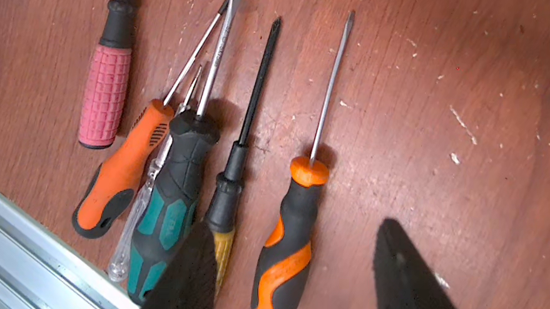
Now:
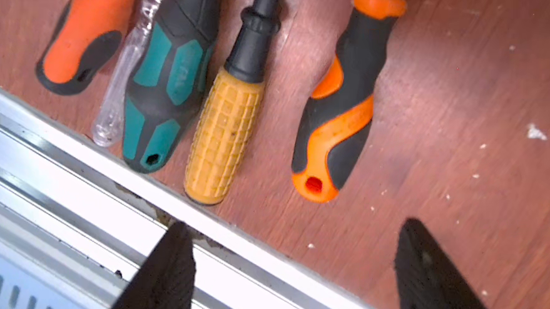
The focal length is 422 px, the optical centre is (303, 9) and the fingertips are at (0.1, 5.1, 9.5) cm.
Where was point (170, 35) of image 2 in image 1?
[163, 196]
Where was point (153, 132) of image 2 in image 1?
[148, 271]
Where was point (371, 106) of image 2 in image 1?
[308, 254]
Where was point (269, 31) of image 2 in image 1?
[235, 192]
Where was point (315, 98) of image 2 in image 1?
[266, 246]
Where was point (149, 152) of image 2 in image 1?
[145, 288]
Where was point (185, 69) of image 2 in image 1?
[173, 221]
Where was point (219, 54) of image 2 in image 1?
[201, 208]
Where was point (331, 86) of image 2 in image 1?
[276, 237]
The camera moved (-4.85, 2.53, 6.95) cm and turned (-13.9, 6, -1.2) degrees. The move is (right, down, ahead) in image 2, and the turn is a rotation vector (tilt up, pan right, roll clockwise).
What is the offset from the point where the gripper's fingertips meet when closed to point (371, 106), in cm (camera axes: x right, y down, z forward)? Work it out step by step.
In image 1: (308, 254)
Lens distortion: small
Without the rotation = (308, 254) rotated by (13.9, -6, 1.2) degrees = (262, 132)
Shift in x = 262 - 371 = -109 px
Pixels from centre = 262 - 303 = -41 px
Depth = (focal length * move right - pixels from centre * move ahead) / shift = (422 * (-4.85) - (-41) * 6.95) / (-109) = (-2046.7 - (-284.95)) / (-109) = -1761.75 / (-109) = 16.2 cm
Right of the camera ~ 2.6 cm
Down from the camera ~ 3.5 cm
Offset = (right, down, depth) - fingertips = (2.6, 3.5, 16.2) - (0.1, 5.1, 9.5) = (2.5, -1.6, 6.7) cm
Would the fingertips close on that exact spot? no
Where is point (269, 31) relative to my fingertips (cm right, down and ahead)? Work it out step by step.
In image 1: (235, 192)
Lens distortion: small
Without the rotation = (235, 192) rotated by (13.9, -6, 1.2) degrees = (192, 81)
Shift in x = 192 - 269 = -77 px
Pixels from centre = 192 - 303 = -111 px
Depth = (focal length * move right - pixels from centre * move ahead) / shift = (422 * (-4.85) - (-111) * 6.95) / (-77) = (-2046.7 - (-771.45)) / (-77) = -1275.25 / (-77) = 16.6 cm
Right of the camera = (x - centre x) * depth / focal length = (269 - 303) * 16.6 / 422 = -1.3 cm
Down from the camera = (y - centre y) * depth / focal length = (31 - 9) * 16.6 / 422 = 0.9 cm
Offset = (right, down, depth) - fingertips = (-1.3, 0.9, 16.6) - (0.1, 5.1, 9.5) = (-1.4, -4.2, 7.1) cm
Would the fingertips close on that exact spot? no
